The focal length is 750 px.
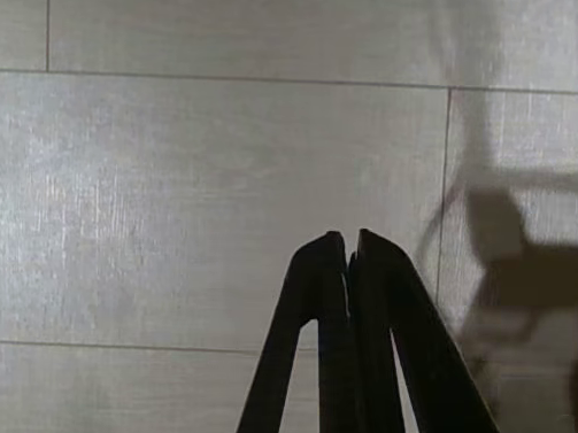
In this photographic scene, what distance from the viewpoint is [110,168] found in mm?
548

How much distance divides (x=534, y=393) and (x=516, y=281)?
0.279 feet

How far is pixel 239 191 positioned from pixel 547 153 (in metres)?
0.22

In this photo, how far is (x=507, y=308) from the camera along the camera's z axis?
21.63 inches

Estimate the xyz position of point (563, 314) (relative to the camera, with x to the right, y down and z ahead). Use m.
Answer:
(0.203, 0.072, 0.549)

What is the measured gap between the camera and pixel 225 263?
549mm

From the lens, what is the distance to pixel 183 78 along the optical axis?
548mm

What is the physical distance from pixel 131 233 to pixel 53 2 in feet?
0.57

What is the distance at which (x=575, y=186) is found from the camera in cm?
54.8

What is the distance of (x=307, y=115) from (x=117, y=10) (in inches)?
6.05

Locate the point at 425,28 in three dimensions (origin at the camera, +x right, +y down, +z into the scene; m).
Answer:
(0.098, -0.133, 0.547)

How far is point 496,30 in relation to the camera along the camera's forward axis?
0.55m

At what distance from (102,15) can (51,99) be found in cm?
7.0

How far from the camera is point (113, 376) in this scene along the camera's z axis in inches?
21.59

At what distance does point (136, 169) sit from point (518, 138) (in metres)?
0.28

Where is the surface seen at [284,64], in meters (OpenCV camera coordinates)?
(-0.003, -0.107, 0.547)

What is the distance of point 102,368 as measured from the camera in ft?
1.80

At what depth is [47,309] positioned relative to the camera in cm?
54.8
